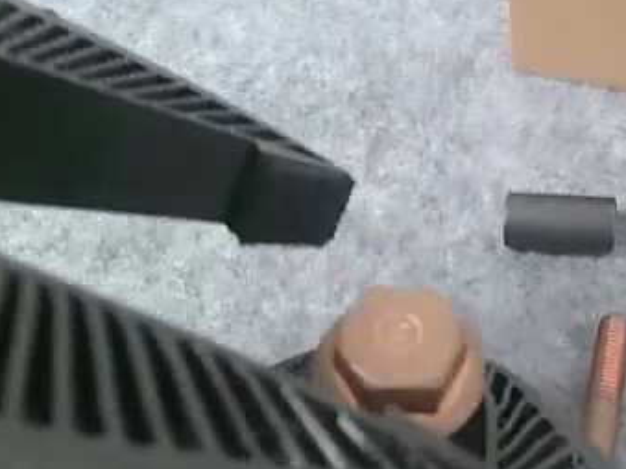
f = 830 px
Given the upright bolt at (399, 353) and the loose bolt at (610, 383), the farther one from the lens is the loose bolt.
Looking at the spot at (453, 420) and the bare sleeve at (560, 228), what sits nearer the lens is the spot at (453, 420).
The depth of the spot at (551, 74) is 12 inches.
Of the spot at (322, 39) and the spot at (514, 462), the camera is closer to the spot at (514, 462).
